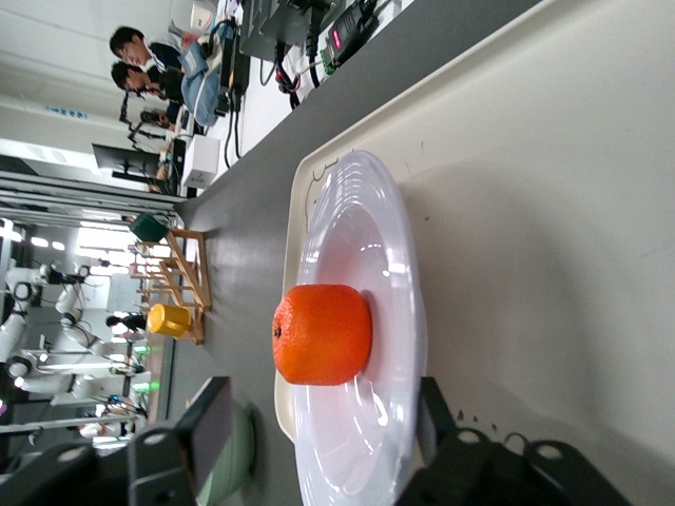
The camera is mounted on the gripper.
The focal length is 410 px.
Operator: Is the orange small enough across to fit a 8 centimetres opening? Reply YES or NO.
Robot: YES
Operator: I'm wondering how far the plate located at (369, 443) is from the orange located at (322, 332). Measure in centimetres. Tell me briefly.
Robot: Approximately 6.8 centimetres.
